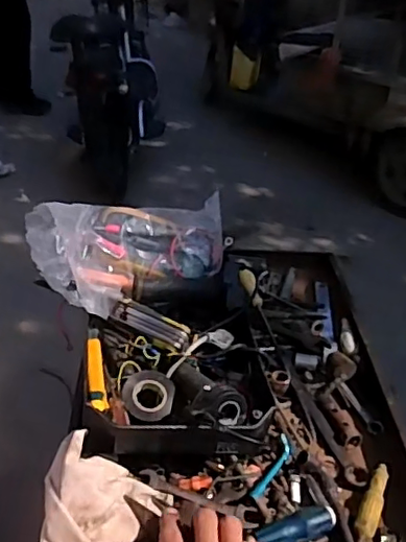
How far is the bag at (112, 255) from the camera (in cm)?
80.0
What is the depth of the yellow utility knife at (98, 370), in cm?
70.2
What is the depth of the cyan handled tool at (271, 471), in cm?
68.4
